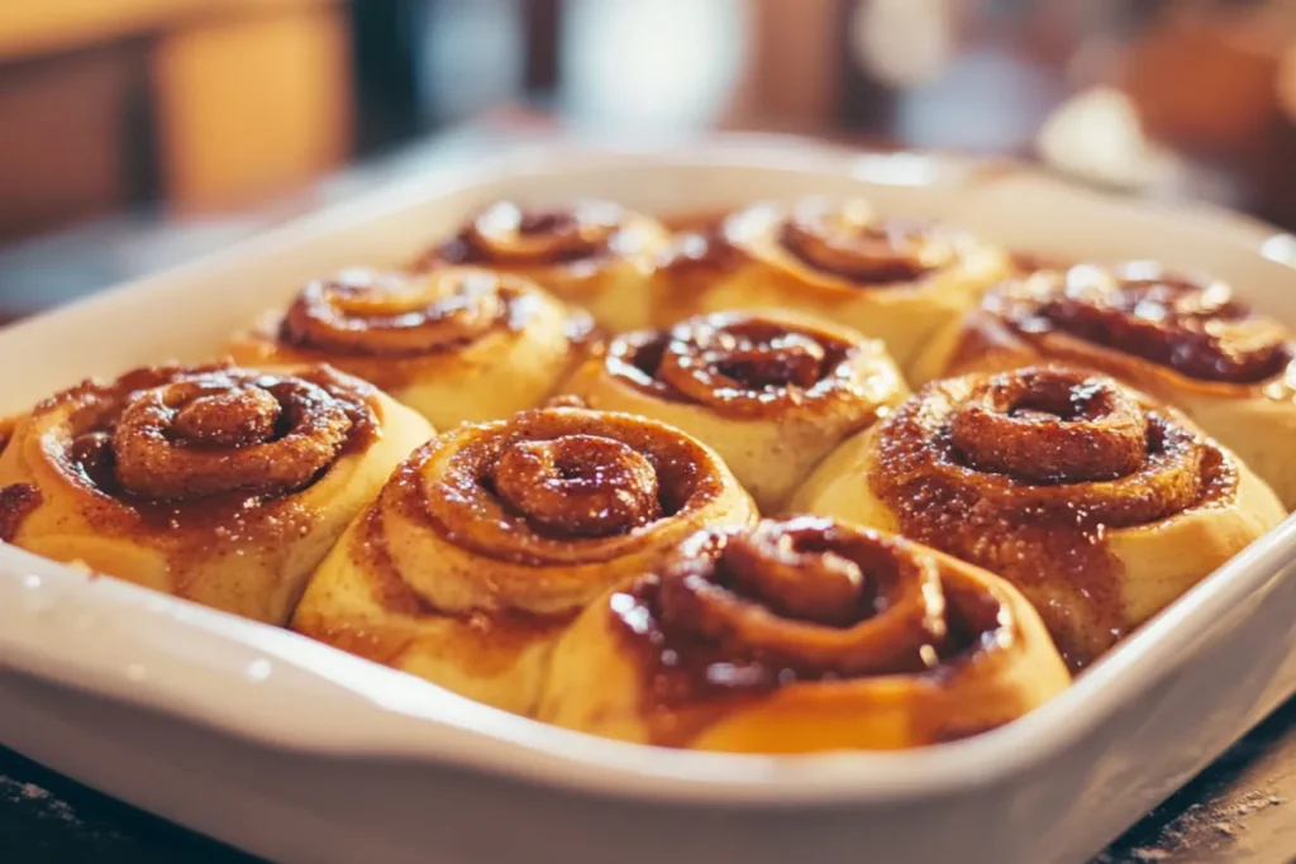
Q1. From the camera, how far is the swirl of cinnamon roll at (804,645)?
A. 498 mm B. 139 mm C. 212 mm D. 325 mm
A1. D

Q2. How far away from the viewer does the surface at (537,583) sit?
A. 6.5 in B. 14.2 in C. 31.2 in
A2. B

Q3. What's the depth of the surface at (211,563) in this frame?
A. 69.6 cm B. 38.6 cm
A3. B

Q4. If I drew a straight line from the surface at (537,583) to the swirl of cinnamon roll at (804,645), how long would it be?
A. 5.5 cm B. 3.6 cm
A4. A

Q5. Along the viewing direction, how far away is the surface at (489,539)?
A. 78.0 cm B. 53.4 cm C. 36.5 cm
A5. C

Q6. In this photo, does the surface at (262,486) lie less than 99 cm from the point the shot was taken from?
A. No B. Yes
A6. B

